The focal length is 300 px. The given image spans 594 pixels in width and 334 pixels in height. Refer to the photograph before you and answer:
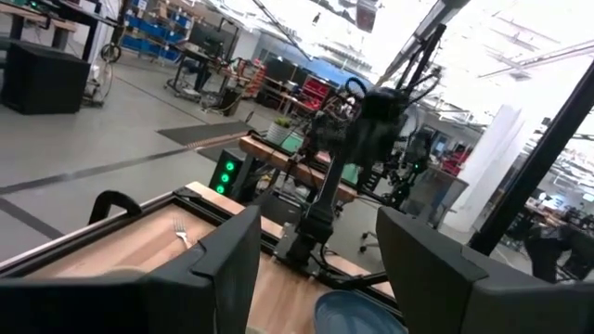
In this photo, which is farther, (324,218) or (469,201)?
(469,201)

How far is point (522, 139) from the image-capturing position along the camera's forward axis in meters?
4.400

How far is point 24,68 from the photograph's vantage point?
2.639m

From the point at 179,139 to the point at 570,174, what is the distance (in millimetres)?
5760

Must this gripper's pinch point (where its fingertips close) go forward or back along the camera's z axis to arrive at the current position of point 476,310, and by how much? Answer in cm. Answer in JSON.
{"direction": "back", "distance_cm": 5.2}

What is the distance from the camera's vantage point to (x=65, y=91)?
299.8 centimetres

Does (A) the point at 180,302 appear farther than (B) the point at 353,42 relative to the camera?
No

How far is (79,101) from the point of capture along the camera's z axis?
10.486 feet

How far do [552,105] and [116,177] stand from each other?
5.402 metres

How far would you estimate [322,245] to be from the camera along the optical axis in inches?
30.17

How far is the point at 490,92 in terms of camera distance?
492.1 centimetres

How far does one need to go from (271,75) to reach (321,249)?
17.520 ft

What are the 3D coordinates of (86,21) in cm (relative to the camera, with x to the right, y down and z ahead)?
(-250.0, -174.1, 350.3)

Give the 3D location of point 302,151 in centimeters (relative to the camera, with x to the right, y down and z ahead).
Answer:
(2.1, -11.5, 195.3)

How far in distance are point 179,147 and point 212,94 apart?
2612mm

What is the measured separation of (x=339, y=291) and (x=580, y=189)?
18.575 ft

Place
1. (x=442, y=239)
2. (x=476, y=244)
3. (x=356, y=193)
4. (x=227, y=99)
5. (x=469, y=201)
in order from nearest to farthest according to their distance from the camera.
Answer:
(x=442, y=239)
(x=476, y=244)
(x=356, y=193)
(x=469, y=201)
(x=227, y=99)

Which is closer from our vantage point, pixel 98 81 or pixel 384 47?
pixel 98 81

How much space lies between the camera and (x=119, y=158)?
9.066ft

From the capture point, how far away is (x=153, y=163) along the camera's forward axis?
2959 mm

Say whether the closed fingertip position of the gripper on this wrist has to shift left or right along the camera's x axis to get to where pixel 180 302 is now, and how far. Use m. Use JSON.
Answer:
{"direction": "left", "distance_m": 0.029}

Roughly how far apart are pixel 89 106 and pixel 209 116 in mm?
2100

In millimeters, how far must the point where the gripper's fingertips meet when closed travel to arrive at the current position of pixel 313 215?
651

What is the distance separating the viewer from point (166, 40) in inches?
221.79

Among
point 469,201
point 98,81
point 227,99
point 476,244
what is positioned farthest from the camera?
point 227,99

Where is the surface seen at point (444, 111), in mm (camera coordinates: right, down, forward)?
(2570, -1021, 5295)

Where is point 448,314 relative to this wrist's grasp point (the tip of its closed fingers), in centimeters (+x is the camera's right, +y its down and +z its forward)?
(2.3, 1.3, -4.4)
